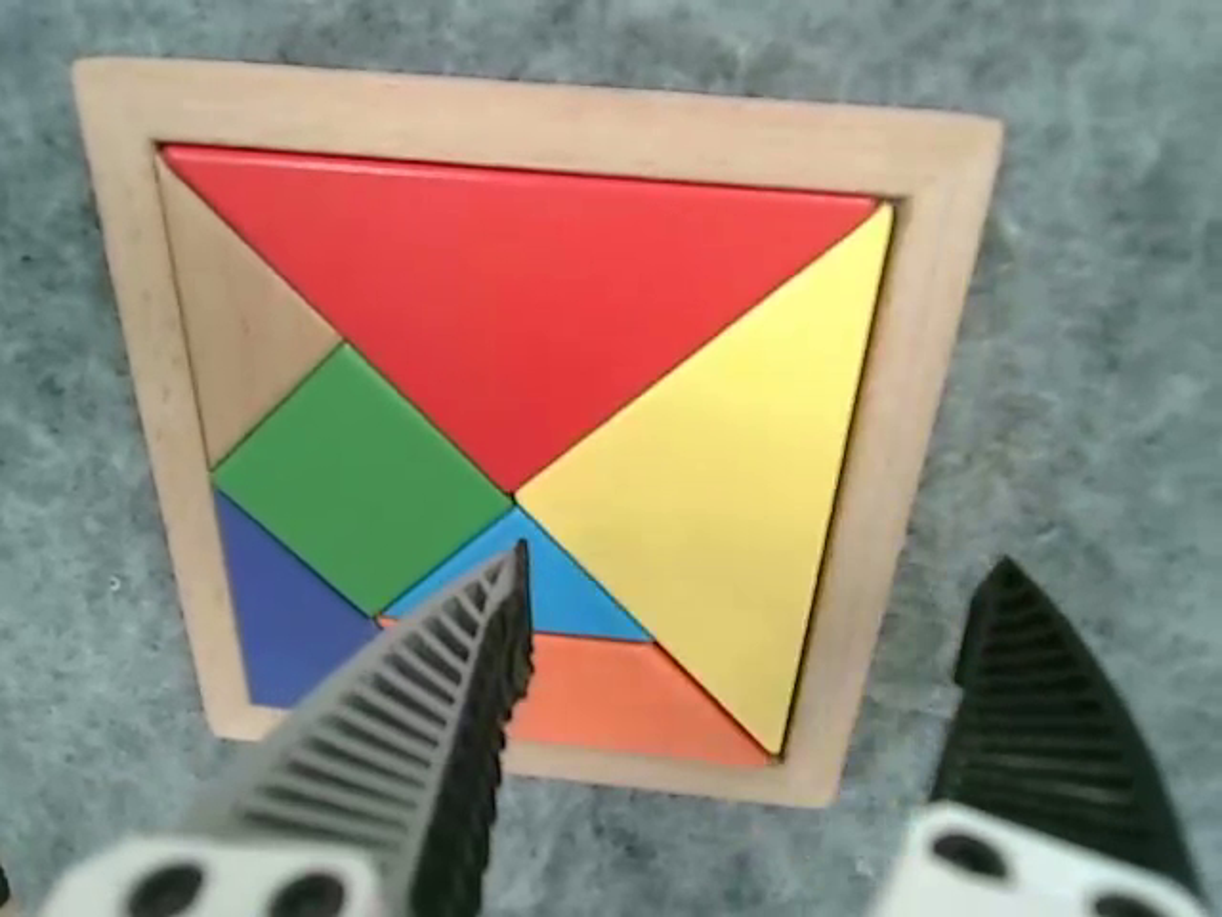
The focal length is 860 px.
If a level laser beam moves downward across the image from its top, which of the green square seen at (354, 480) or the big red triangle seen at (518, 287) does it cross first?
1. the green square
2. the big red triangle
2

If one person said the big red triangle seen at (518, 287) is left of the wood-coloured triangle seen at (239, 325) and another said the wood-coloured triangle seen at (239, 325) is left of the big red triangle seen at (518, 287), which claim would be right, the second claim or the first claim?
1. the second claim
2. the first claim
1

Does moving the big yellow triangle seen at (745, 497) leftward, as the camera sees it, eat into the gap between it and the big red triangle seen at (518, 287)?
1. yes
2. no
1

